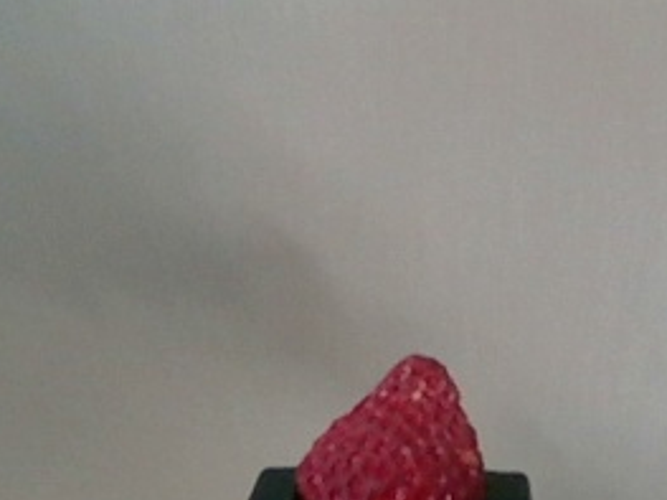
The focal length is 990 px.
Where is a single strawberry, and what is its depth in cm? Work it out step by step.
Position in the image: (391, 483)
Opposite edges: (300, 498), (486, 475)
Span in the image = √((486 - 300)² + (498 - 475)²) = 187 px
Real span ≈ 2.8 cm
Distance from the camera = focal length · real span / span in the image = 990 · 2.8 / 187 = 14.8 cm
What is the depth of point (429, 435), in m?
0.15
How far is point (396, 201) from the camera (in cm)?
24.7
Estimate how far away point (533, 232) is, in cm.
24.8
